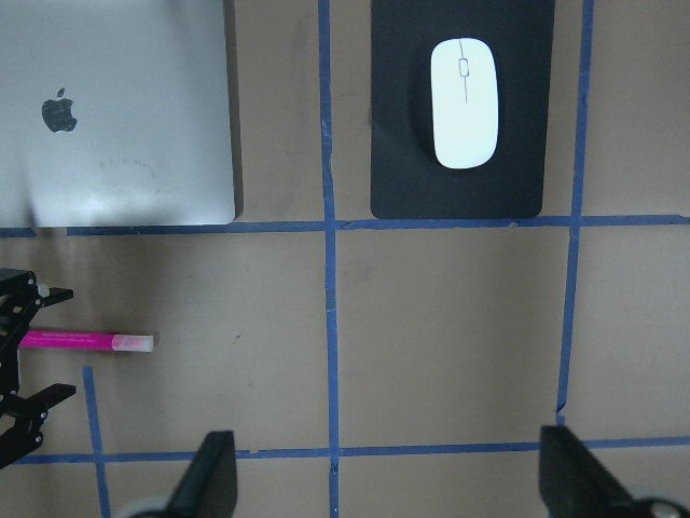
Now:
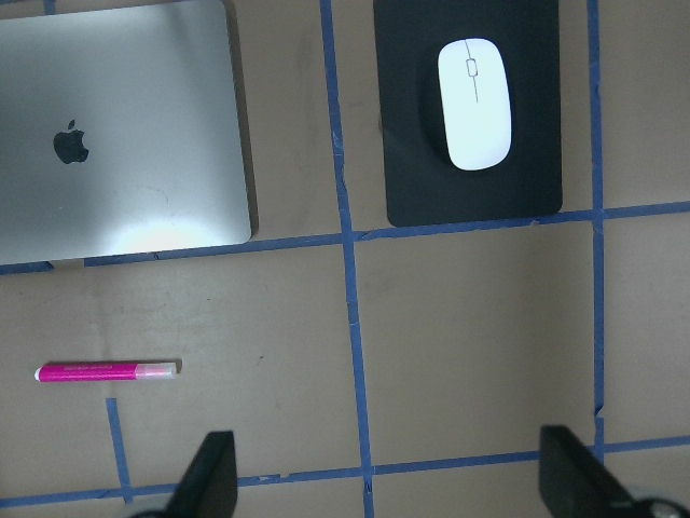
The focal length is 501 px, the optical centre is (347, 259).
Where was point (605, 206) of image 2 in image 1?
[583, 213]
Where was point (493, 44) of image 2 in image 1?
[486, 46]
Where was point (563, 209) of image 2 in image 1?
[542, 214]
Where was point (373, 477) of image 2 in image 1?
[340, 458]
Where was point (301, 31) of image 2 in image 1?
[297, 17]
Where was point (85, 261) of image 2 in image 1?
[68, 230]
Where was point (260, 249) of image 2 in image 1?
[243, 231]
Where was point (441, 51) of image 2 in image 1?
[435, 49]
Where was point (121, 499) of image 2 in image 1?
[93, 464]
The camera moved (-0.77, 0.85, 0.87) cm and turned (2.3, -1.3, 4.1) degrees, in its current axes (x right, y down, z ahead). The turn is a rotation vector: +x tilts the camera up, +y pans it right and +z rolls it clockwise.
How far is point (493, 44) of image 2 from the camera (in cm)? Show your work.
Same point in image 1: (486, 46)
Lens distortion: small
Without the rotation = (486, 46) rotated by (-2.3, 1.3, -4.1) degrees = (481, 58)
Disparity in y = 58 - 44 = 14 px
Pixels from centre = 58 - 259 = -201 px
Depth = (focal length · move down - pixels from centre · move ahead) / disparity = (501 · 0.85 - (-201) · 0.87) / 14 = (425.85 - (-174.87)) / 14 = 600.72 / 14 = 42.9 cm
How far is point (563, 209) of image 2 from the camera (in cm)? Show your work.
Same point in image 1: (542, 214)
Lens distortion: small
Without the rotation = (542, 214) rotated by (-2.3, 1.3, -4.1) degrees = (551, 220)
Disparity in x = 551 - 563 = -12 px
Pixels from centre = 551 - 347 = 204 px
Depth = (focal length · move right - pixels from centre · move ahead) / disparity = (501 · (-0.77) - 204 · 0.87) / (-12) = (-385.77 - 177.48) / (-12) = -563.25 / (-12) = 46.9 cm
